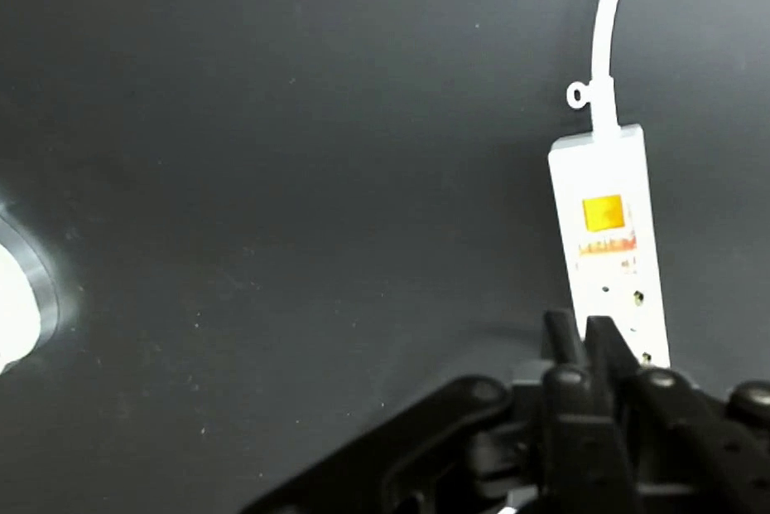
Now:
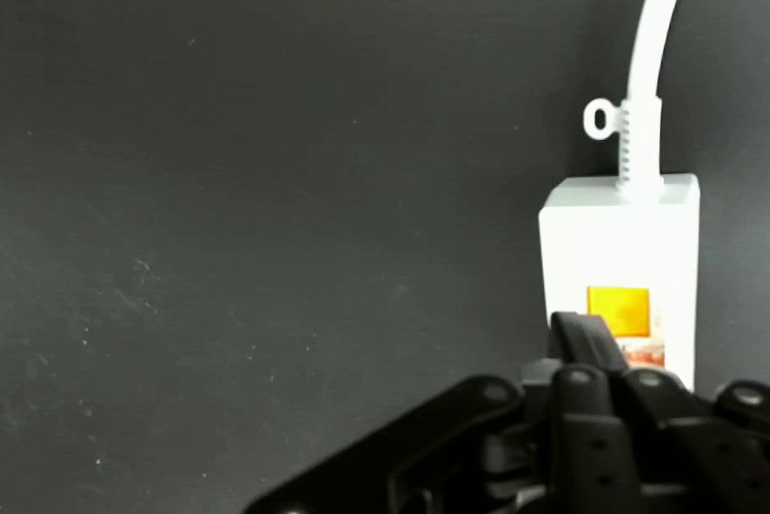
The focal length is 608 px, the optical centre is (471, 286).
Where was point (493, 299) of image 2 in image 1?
[517, 231]
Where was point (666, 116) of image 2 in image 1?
[616, 88]
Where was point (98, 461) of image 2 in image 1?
[203, 430]
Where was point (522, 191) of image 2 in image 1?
[530, 151]
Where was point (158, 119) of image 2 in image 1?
[264, 138]
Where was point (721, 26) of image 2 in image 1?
[642, 30]
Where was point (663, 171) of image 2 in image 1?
[620, 122]
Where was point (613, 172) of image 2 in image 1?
[589, 129]
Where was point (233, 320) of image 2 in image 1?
[322, 283]
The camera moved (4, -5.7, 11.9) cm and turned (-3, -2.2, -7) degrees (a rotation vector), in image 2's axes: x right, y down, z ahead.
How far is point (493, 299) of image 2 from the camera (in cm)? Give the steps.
Match in image 1: (517, 231)
Lens distortion: small
Corrected for the turn = (517, 231) rotated by (3, 2.2, 7) degrees = (549, 206)
Shift in y = 206 - 299 = -93 px
Pixels from centre = 206 - 286 = -80 px
Depth = (focal length · move down - pixels from centre · move ahead) / shift = (608 · (-5.7) - (-80) · 11.9) / (-93) = (-3465.6 - (-952)) / (-93) = -2513.6 / (-93) = 27.0 cm
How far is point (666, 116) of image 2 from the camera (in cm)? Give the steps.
Match in image 1: (616, 88)
Lens distortion: small
Corrected for the turn = (616, 88) rotated by (3, 2.2, 7) degrees = (670, 71)
Shift in y = 71 - 116 = -45 px
Pixels from centre = 71 - 286 = -215 px
Depth = (focal length · move down - pixels from centre · move ahead) / shift = (608 · (-5.7) - (-215) · 11.9) / (-45) = (-3465.6 - (-2558.5)) / (-45) = -907.1 / (-45) = 20.2 cm
